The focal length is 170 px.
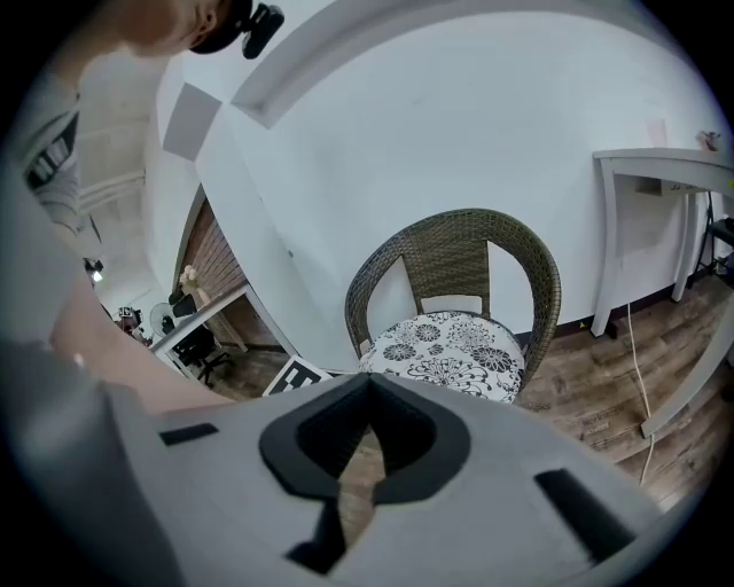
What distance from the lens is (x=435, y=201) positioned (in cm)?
50.5

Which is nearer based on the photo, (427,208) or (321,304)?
(427,208)

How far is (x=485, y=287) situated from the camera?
44.3cm

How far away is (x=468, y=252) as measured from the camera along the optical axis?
1.481 feet

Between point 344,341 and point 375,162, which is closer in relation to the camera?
point 375,162

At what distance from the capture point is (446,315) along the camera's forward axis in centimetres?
51.2

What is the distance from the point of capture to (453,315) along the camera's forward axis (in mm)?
499

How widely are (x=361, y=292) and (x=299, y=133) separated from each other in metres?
0.679

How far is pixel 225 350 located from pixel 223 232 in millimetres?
2429

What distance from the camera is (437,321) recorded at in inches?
20.14

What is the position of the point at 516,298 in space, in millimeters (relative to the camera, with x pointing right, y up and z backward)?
(569, -37, -540)

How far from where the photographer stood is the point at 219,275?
1.331 metres

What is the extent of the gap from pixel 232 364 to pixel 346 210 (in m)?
2.358

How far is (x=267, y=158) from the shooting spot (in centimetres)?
55.0

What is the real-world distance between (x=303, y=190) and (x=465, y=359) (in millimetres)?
806

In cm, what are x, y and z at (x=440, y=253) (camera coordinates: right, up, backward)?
(22.9, 11.0, -51.1)

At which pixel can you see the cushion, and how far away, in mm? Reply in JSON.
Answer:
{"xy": [449, 351], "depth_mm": 385}

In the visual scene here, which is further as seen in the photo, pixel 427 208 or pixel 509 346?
pixel 427 208
